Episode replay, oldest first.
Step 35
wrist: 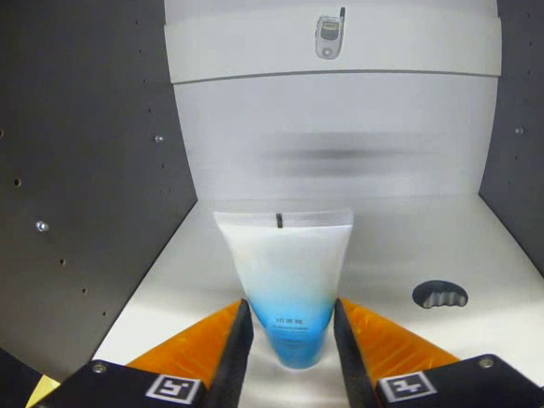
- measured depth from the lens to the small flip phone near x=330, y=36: 23.9 centimetres
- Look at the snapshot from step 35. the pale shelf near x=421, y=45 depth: 22.6 centimetres
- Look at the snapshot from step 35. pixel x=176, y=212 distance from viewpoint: 31.7 centimetres
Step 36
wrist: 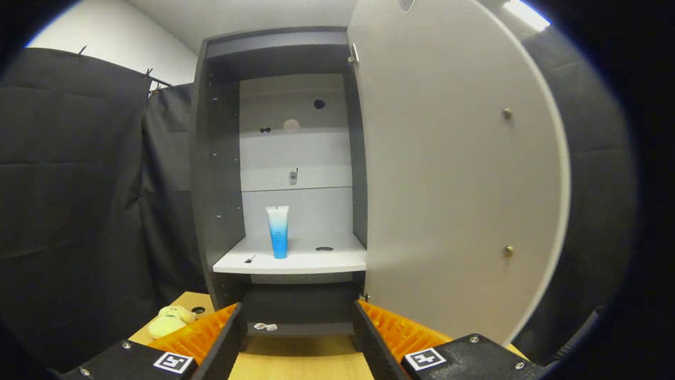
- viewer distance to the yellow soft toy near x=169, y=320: 39.3 centimetres
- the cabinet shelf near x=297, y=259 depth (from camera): 46.5 centimetres
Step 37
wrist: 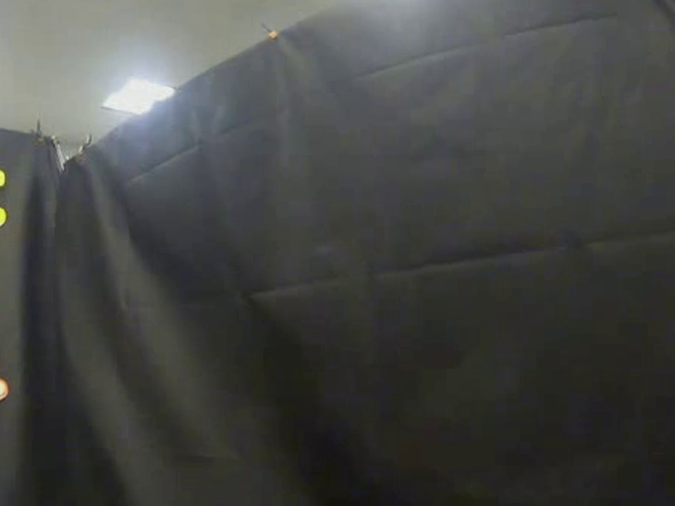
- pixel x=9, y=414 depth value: 93.8 centimetres
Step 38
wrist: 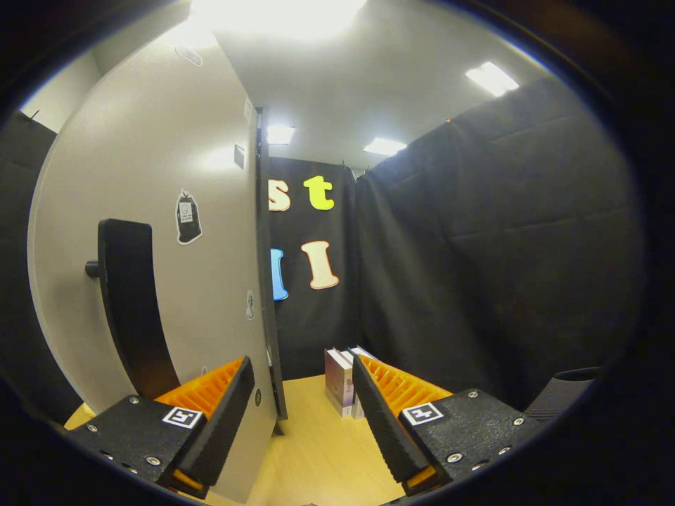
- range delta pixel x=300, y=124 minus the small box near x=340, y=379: 209.4 centimetres
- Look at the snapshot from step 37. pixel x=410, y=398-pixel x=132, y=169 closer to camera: pixel x=410, y=398
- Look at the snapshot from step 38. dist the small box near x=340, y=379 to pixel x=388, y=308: 63.9 centimetres
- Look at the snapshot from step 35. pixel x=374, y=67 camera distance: 24.9 centimetres
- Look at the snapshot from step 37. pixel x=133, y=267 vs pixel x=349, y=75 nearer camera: pixel x=349, y=75
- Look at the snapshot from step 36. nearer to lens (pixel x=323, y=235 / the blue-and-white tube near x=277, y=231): the blue-and-white tube near x=277, y=231
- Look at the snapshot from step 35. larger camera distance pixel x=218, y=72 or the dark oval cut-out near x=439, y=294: pixel x=218, y=72
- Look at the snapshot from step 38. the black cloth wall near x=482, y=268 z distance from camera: 70.8 centimetres
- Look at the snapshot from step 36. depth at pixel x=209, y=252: 39.7 centimetres
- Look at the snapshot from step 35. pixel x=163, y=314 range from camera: 21.6 centimetres
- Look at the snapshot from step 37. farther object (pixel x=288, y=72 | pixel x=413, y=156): pixel x=288, y=72
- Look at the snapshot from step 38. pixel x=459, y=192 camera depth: 77.8 centimetres
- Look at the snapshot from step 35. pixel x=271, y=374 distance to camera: 16.6 centimetres
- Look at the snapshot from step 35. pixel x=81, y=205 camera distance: 17.9 centimetres
